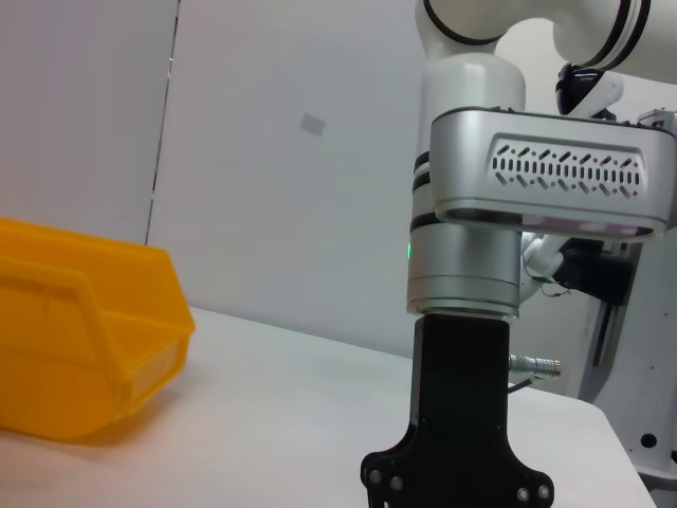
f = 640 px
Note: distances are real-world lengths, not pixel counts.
[INFO] straight-line distance pixel (358, 40) to pixel (245, 236): 28.8 cm
[INFO] line length pixel (374, 57) to pixel (326, 108): 8.6 cm
[INFO] pixel (245, 236)-pixel (88, 325) closer to camera: pixel (88, 325)
[INFO] depth of pixel (374, 57): 80.1 cm
[INFO] pixel (52, 53) / pixel (88, 325) distance: 54.2 cm
[INFO] pixel (52, 53) depth estimate: 82.3 cm
[INFO] measured depth of pixel (326, 108): 81.9 cm
[INFO] pixel (358, 40) camera depth: 80.3 cm
